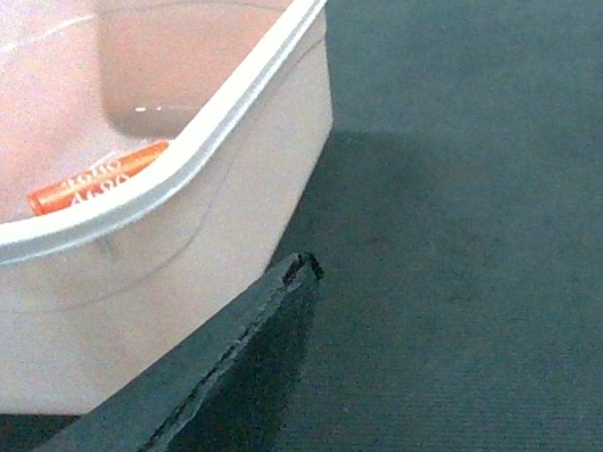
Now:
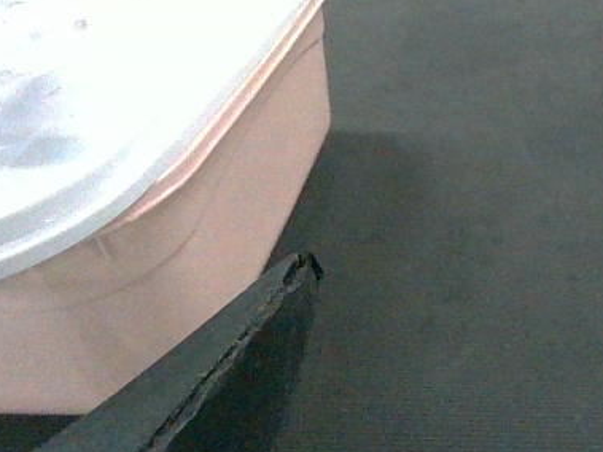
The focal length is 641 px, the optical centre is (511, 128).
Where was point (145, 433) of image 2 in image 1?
on the gripper
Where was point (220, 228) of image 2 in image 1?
[222, 228]
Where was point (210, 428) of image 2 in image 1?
on the gripper
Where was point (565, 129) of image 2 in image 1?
[567, 130]
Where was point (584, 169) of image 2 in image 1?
[586, 169]
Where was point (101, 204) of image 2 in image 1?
[104, 205]
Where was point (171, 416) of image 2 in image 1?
on the gripper
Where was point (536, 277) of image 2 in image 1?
[538, 278]
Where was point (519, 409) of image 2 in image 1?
[521, 410]
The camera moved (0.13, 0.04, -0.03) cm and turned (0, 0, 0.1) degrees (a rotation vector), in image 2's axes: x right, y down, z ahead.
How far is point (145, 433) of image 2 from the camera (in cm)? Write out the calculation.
In image 1: it moves with the camera, so can't triangulate
Depth by eye ~ 6.7 cm
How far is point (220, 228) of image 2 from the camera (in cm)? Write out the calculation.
In image 1: (222, 228)
Lens distortion: small
With the camera's turn undone = (222, 228) rotated by (0, 0, -0.1) degrees = (222, 229)
Disparity in x = 222 - 220 = 2 px, too small to triangulate
Depth by eye ~ 31.2 cm
